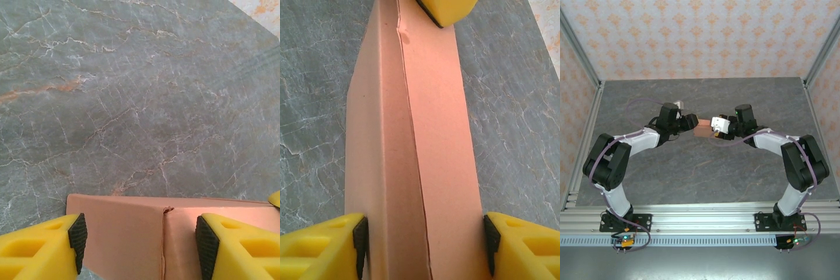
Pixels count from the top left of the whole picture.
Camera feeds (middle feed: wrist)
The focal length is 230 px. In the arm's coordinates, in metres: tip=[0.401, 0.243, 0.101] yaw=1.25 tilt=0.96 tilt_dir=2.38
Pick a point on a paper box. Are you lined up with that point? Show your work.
Paper box: at (434, 146)
Where the gripper would land if it went straight down: (426, 223)
Gap right in the picture ≈ -0.009 m (as if seen from straight overhead; perspective puts the point's pixel right of the landing spot)
Gap up in the picture ≈ 0.026 m
Picture right, in the arm's axes = (cos(yaw), sin(yaw)) = (cos(1.25), sin(1.25)) = (0.315, 0.949)
Picture up, in the arm's axes = (-sin(yaw), cos(yaw)) = (-0.949, 0.315)
Move = gap right * picture right + gap up * picture up = -0.009 * (0.315, 0.949) + 0.026 * (-0.949, 0.315) = (-0.028, 0.000) m
Goal = tip + move = (0.401, 0.243) + (-0.028, 0.000) = (0.373, 0.243) m
Length of the move = sqrt((-0.028)^2 + 0.000^2) = 0.028 m
Lined up (within 0.02 m)? 0.028 >= 0.02, so no
